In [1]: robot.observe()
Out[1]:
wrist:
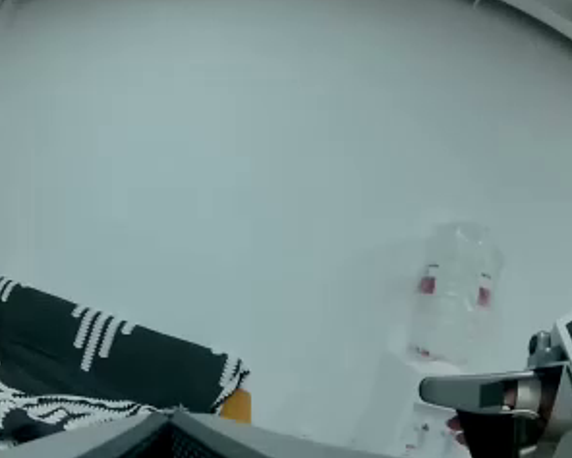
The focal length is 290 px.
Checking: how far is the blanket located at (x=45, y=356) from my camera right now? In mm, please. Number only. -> 874
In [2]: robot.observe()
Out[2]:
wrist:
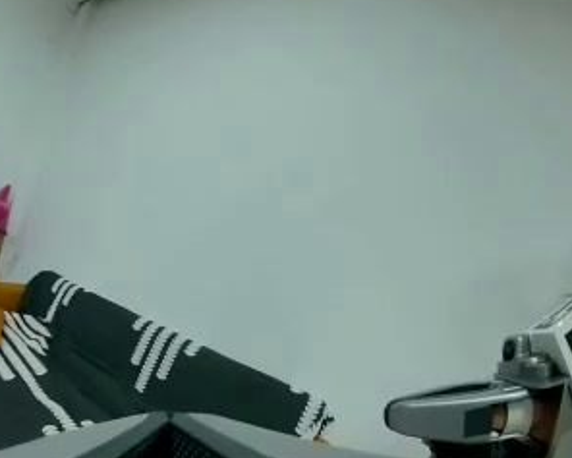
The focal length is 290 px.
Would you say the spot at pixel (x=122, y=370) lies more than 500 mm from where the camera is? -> yes
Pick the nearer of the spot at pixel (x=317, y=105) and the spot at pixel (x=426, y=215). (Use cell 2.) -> spot at pixel (x=426, y=215)
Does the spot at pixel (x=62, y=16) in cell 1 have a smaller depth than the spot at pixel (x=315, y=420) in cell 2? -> no
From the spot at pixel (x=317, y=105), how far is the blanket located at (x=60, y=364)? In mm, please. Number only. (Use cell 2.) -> 1438
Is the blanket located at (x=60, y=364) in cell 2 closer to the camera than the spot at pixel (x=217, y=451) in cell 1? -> no
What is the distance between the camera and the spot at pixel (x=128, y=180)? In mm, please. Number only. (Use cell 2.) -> 1246
